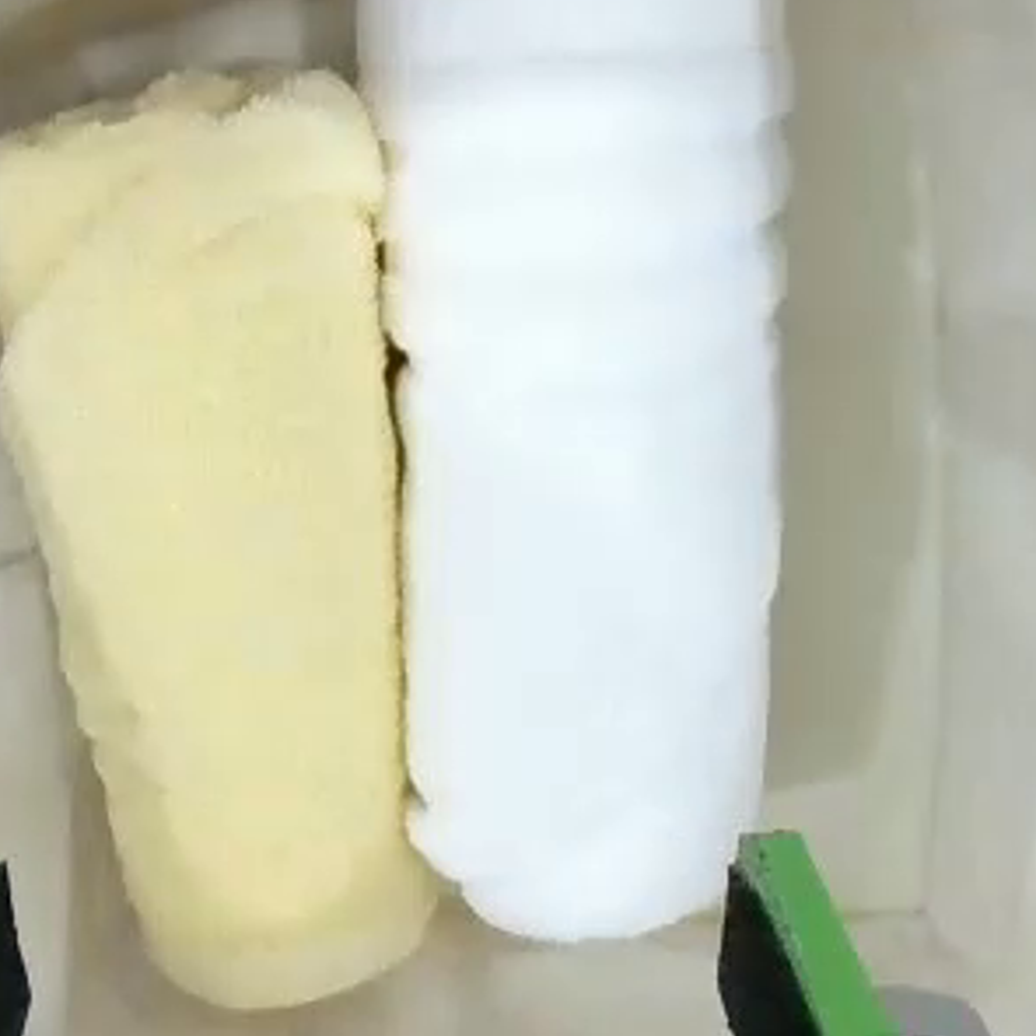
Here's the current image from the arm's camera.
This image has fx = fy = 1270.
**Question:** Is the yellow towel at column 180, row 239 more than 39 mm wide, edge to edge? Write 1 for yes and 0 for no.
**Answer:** 1

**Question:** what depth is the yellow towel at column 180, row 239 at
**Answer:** 21 cm.

